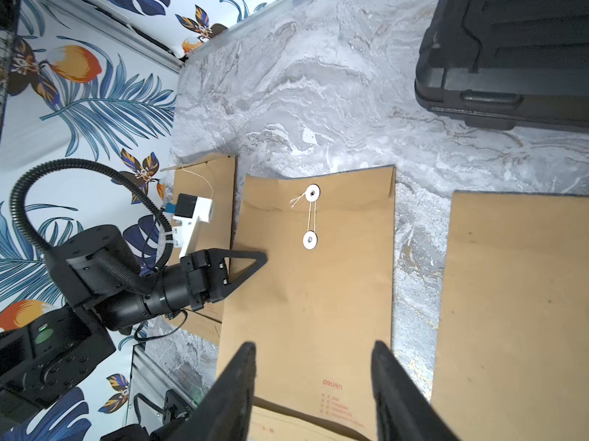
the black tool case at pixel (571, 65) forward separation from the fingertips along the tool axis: 5.2 inches
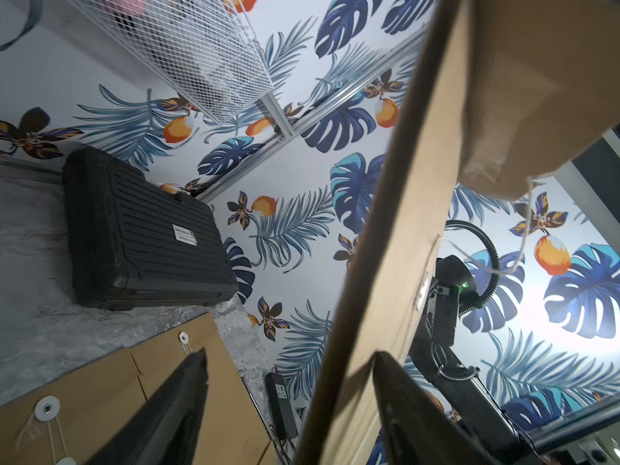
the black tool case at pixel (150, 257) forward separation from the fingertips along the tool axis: 12.7 inches
